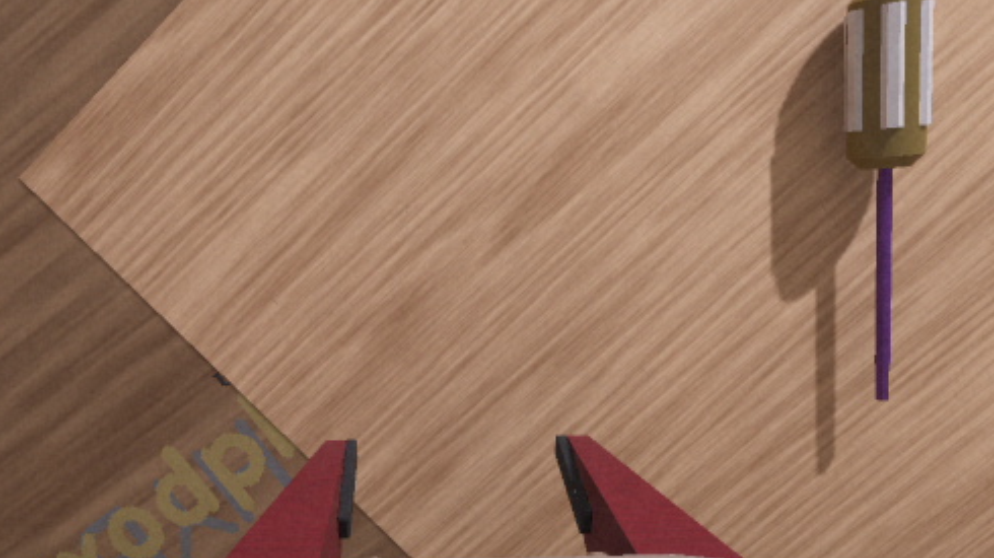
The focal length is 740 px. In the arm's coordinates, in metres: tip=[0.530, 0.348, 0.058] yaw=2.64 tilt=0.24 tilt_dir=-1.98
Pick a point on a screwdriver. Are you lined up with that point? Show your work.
Screwdriver: pixel (887, 114)
Spot straight below the gripper: (450, 398)
Gap right in the image ~ 0.107 m
Gap up in the image ~ 0.077 m
Image right, in the arm's axes = (cos(yaw), sin(yaw)) = (cos(2.64), sin(2.64)) = (-0.877, 0.481)
Image up, in the arm's axes = (-sin(yaw), cos(yaw)) = (-0.481, -0.877)
Move = gap right * image right + gap up * image up = 0.107 * (-0.877, 0.481) + 0.077 * (-0.481, -0.877) = (-0.131, -0.016) m
New position = tip + move = (0.530, 0.348) + (-0.131, -0.016) = (0.399, 0.332) m
Length of the move = sqrt((-0.131)**2 + (-0.016)**2) = 0.132 m
Lined up (within 0.02 m)? 0.132 >= 0.02, so no
